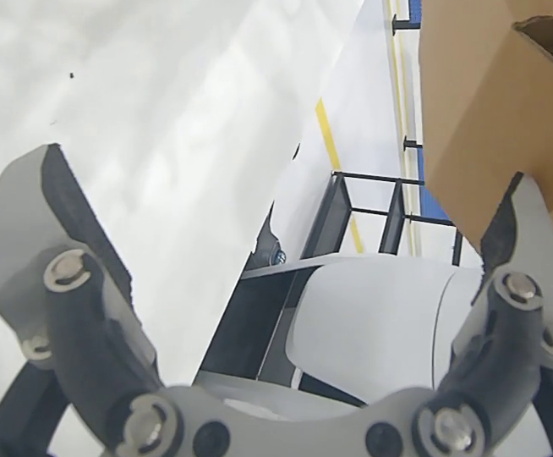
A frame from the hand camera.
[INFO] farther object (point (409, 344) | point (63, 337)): Point (409, 344).
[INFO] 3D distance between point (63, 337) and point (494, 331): 3 inches.
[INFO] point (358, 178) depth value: 102 inches.
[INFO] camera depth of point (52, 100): 7 inches.
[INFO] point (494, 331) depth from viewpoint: 3 inches.
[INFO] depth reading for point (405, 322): 18 inches.
